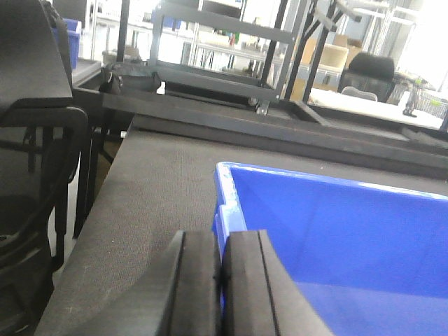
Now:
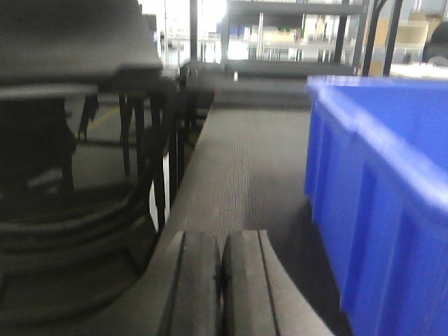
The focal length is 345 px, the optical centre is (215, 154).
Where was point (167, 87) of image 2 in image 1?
[75, 121]
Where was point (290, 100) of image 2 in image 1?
[210, 132]
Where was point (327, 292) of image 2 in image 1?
out of view
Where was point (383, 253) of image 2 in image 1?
out of view
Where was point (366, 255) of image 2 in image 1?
out of view
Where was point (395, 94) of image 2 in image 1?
[297, 188]
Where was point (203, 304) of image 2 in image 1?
on the gripper
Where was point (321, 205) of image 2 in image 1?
hidden
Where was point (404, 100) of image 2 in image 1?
[305, 195]
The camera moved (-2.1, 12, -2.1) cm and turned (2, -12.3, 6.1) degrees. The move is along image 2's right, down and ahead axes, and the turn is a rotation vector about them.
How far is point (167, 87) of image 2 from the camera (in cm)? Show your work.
In image 1: (75, 121)
Lens distortion: small
Corrected for the turn = (75, 121) rotated by (-2, 12.3, -6.1) degrees = (154, 145)
Shift in y = 145 - 87 = 58 px
Pixels from centre = 145 - 154 = -9 px
Depth = (focal length * move down - pixels from centre * move ahead) / shift = (345 * 12 - (-9) * (-2.1)) / 58 = (4140 - 18.9) / 58 = 4121.1 / 58 = 71.1 cm
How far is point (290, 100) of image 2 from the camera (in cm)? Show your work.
In image 1: (210, 132)
Lens distortion: small
Corrected for the turn = (210, 132) rotated by (-2, 12.3, -6.1) degrees = (283, 140)
Shift in y = 140 - 100 = 40 px
Pixels from centre = 140 - 154 = -14 px
Depth = (focal length * move down - pixels from centre * move ahead) / shift = (345 * 12 - (-14) * (-2.1)) / 40 = (4140 - 29.4) / 40 = 4110.6 / 40 = 102.8 cm
